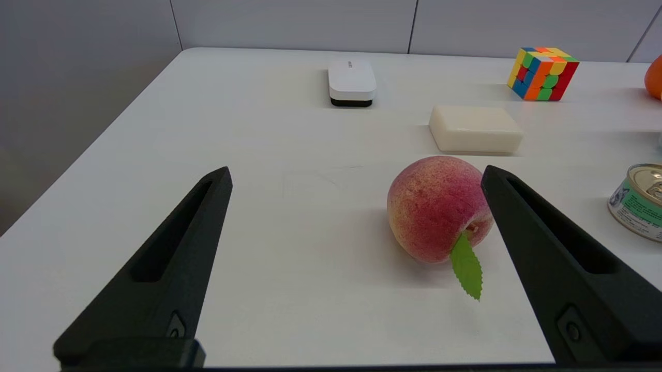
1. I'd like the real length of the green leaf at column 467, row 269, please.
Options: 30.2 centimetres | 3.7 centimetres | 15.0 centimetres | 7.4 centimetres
3.7 centimetres
